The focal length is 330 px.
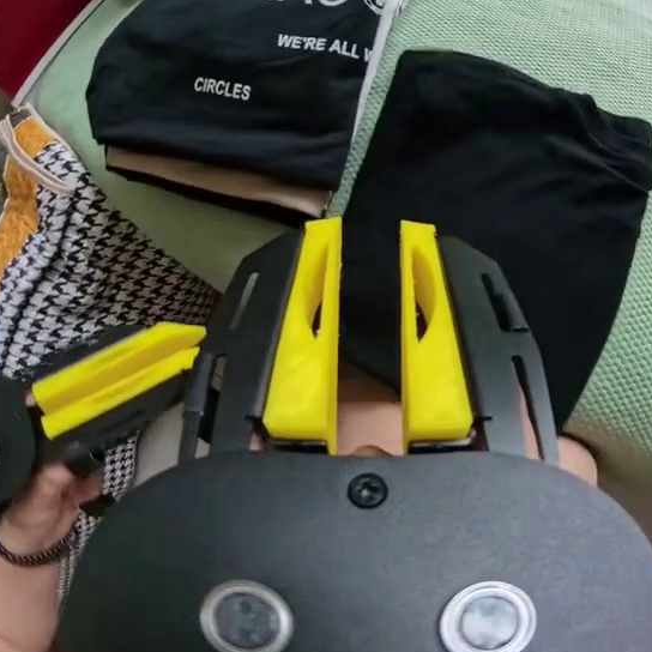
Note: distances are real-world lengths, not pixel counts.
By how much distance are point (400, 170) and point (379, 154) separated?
25 millimetres

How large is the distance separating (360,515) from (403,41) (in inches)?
14.89

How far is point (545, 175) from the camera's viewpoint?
0.21 m

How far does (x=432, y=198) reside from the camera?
23.8 centimetres

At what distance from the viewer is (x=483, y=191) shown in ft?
0.74

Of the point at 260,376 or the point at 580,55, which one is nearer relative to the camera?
the point at 260,376

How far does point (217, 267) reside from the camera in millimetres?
332

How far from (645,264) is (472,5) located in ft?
1.09

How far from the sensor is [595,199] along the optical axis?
0.632 ft

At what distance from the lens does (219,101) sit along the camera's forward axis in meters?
0.23

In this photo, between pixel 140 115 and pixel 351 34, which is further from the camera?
pixel 140 115

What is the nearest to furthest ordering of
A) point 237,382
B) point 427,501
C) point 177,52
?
point 427,501
point 237,382
point 177,52

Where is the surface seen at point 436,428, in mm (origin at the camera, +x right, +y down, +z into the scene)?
(22, 22, 66)

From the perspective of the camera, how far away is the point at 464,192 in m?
0.23

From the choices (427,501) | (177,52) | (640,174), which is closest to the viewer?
(427,501)

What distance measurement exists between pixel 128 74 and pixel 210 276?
0.21 metres

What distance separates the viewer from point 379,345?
26.4 centimetres

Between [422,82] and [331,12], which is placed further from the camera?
[422,82]

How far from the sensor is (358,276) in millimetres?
267

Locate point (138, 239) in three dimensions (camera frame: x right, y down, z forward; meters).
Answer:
(-0.304, -0.121, 0.488)

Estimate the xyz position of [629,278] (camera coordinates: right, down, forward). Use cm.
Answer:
(24.1, -2.3, 19.7)

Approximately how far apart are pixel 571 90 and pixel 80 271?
67.1 cm

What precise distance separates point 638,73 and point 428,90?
25.3 centimetres
